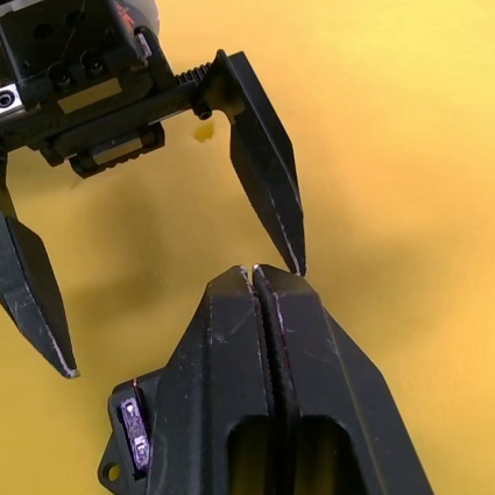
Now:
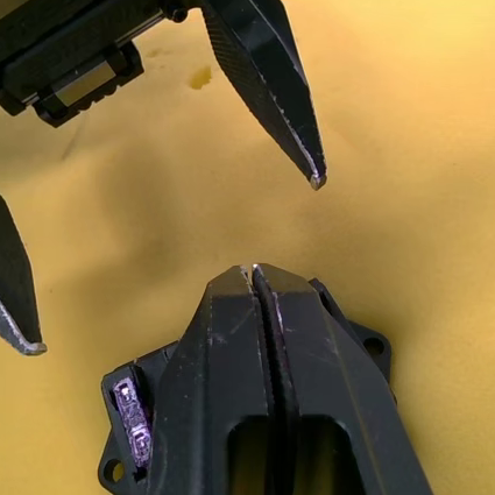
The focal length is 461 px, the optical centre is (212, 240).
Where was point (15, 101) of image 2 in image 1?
[58, 157]
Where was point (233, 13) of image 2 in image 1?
[244, 124]
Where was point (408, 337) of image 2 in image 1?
hidden
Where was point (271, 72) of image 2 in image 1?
[268, 176]
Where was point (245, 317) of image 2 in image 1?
on the gripper
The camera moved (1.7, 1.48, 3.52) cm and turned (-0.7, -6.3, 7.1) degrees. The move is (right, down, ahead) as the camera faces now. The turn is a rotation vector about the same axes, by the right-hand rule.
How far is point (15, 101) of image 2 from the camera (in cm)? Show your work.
Same point in image 1: (58, 157)
Lens distortion: small
Without the rotation = (58, 157) rotated by (0.7, 6.3, -7.1) degrees = (103, 170)
Parallax in x = 103 − 15 = 88 px
Pixels from centre = 103 − 212 = -109 px
Depth = (focal length × move right − pixels from centre × move ahead) / parallax = (461 × 1.7 − (-109) × 3.52) / 88 = (783.7 − (-383.68)) / 88 = 1167.38 / 88 = 13.3 cm
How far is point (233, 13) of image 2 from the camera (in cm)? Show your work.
Same point in image 1: (244, 124)
Lens distortion: small
Without the rotation = (244, 124) rotated by (0.7, 6.3, -7.1) degrees = (280, 110)
Parallax in y = 110 − 13 = 97 px
Pixels from centre = 110 − 240 = -130 px
Depth = (focal length × move down − pixels from centre × move ahead) / parallax = (461 × 1.48 − (-130) × 3.52) / 97 = (682.28 − (-457.6)) / 97 = 1139.88 / 97 = 11.8 cm
